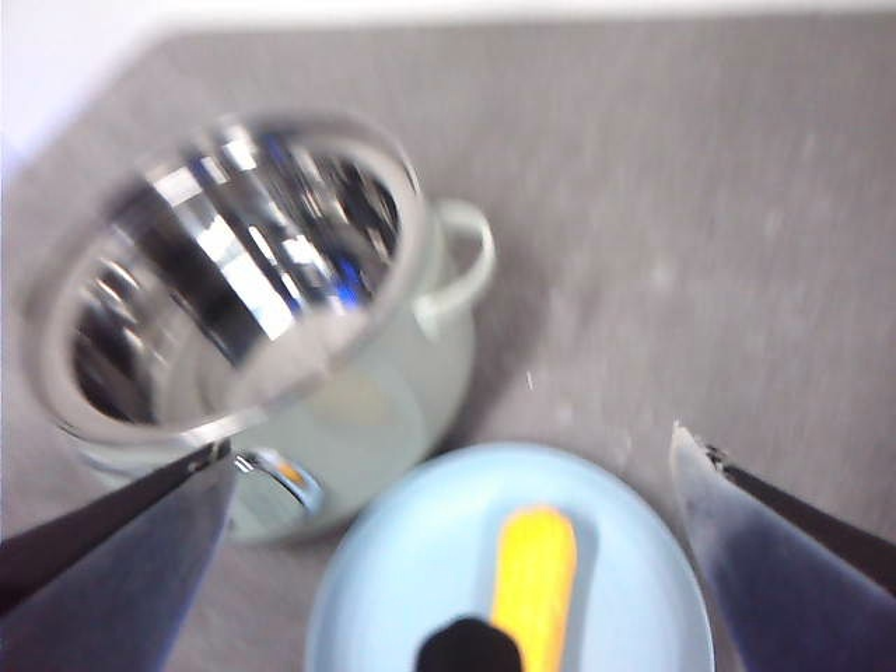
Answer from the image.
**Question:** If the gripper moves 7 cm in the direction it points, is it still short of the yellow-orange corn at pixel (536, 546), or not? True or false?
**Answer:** True.

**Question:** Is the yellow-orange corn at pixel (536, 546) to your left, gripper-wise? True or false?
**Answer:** False.

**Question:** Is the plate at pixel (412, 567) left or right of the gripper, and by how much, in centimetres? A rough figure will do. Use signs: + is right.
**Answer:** -3

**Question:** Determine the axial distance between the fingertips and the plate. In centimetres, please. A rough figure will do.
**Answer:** 17

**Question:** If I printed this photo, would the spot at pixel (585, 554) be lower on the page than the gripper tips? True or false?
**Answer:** True.

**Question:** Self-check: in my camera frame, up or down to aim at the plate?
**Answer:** down

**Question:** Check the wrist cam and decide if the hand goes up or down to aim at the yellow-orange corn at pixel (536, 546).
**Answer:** down

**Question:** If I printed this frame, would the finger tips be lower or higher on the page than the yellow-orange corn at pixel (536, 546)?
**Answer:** Higher.

